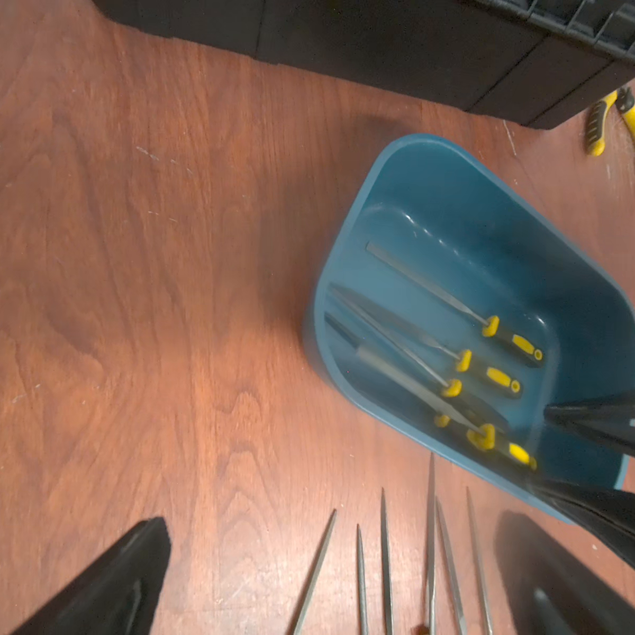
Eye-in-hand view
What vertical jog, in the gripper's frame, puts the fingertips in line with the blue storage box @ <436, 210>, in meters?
Up by 0.038 m
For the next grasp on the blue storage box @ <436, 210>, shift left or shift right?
Right
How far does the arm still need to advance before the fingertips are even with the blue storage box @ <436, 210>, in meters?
0.214 m
